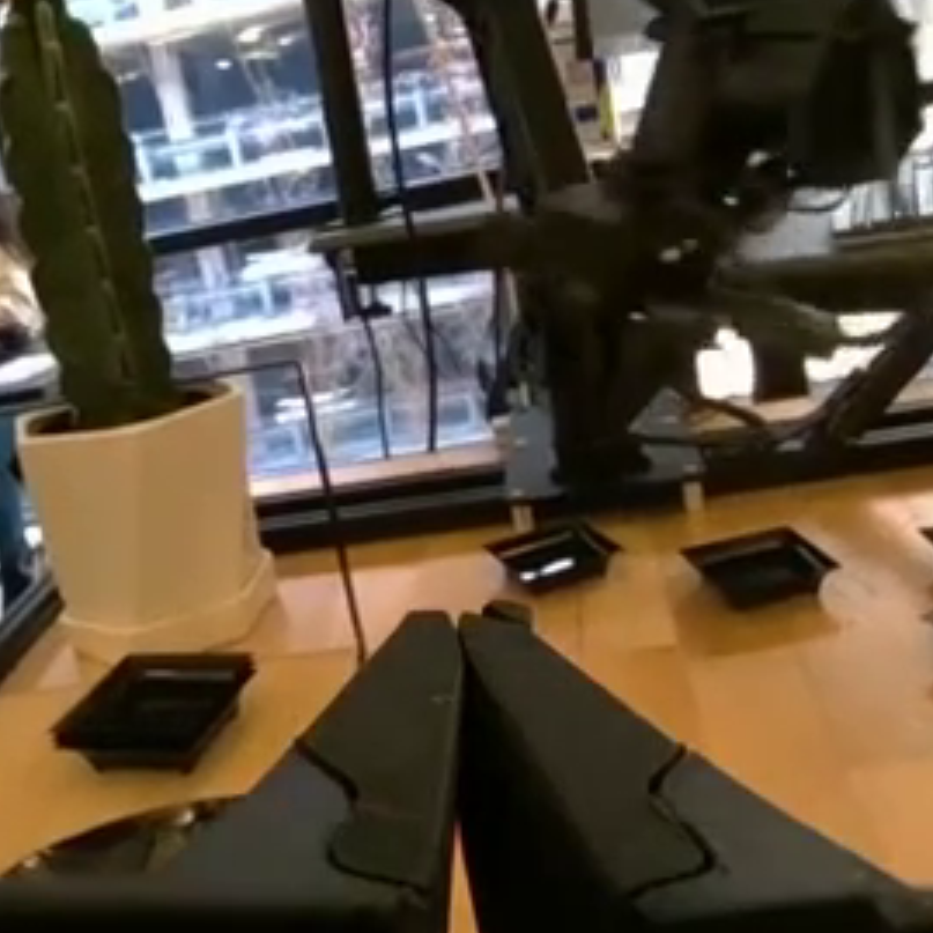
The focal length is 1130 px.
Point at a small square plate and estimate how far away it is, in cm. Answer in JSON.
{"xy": [764, 567], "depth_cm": 59.7}
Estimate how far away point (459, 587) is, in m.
0.661
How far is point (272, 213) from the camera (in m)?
3.248
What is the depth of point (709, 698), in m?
0.499
